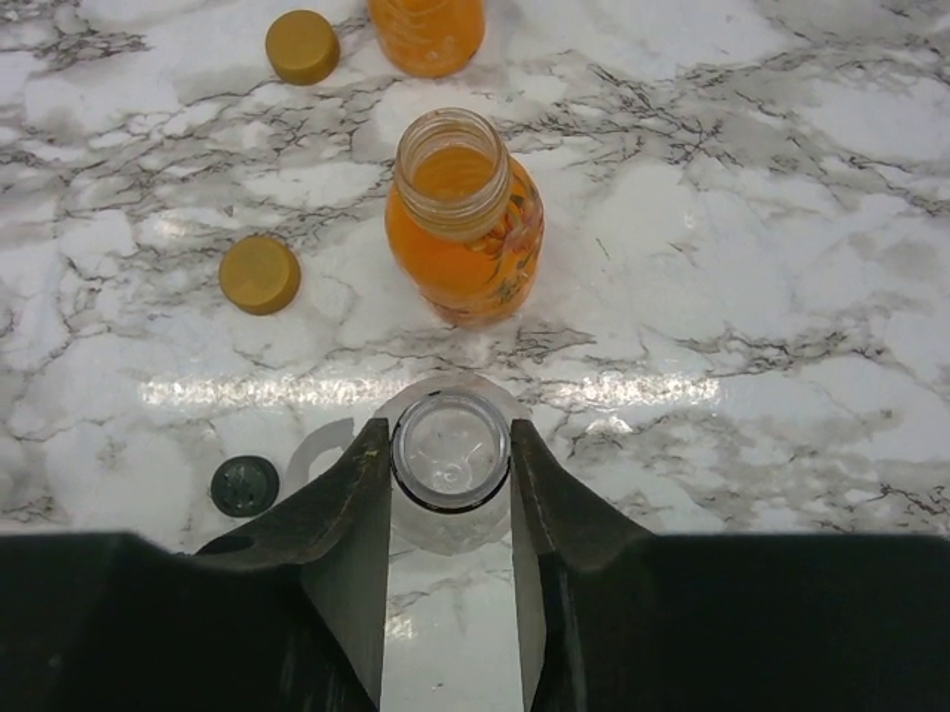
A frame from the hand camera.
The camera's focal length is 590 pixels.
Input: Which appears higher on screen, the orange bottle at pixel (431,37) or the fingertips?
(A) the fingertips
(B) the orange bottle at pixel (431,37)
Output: B
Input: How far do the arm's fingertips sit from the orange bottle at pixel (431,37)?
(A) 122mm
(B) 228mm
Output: B
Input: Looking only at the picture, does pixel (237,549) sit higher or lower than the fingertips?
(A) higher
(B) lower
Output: B
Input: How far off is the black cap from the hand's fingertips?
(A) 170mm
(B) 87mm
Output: A
